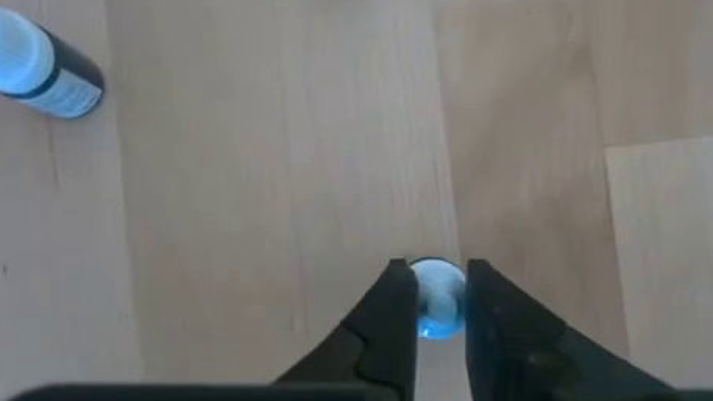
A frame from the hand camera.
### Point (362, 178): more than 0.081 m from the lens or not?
Yes.

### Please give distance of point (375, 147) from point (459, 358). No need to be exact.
0.07 m.

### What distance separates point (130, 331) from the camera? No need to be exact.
0.14 m.

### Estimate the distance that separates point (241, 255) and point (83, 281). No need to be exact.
0.04 m.

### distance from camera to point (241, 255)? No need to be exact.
0.15 m.

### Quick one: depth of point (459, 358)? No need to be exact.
0.14 m.

